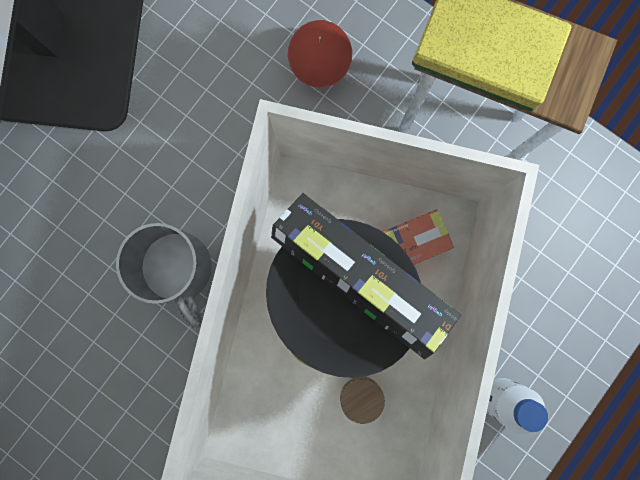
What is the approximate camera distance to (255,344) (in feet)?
2.25

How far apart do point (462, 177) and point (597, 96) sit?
1.21 m

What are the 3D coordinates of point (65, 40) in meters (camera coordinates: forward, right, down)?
(0.712, -0.307, -0.241)

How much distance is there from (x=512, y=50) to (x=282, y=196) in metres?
0.32

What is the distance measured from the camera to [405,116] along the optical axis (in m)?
0.64

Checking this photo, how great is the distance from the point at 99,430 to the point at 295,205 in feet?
1.19

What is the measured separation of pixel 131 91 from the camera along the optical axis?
2.349 ft

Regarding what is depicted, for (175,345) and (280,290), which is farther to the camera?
(175,345)

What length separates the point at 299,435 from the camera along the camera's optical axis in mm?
675

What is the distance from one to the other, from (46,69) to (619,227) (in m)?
0.71

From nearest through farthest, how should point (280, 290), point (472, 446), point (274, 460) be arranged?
point (472, 446) < point (280, 290) < point (274, 460)

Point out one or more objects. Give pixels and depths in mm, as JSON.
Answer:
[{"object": "sponge", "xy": [493, 48], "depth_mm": 474}, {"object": "box", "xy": [365, 276], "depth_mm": 535}]

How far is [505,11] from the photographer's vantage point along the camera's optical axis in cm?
47.7

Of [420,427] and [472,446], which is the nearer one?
[472,446]

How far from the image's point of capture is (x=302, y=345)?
0.55 m

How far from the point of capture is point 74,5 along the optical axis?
716 mm

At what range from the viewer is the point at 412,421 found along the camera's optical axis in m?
0.68

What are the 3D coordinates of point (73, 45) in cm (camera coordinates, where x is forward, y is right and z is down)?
(71.1, -29.7, -23.4)
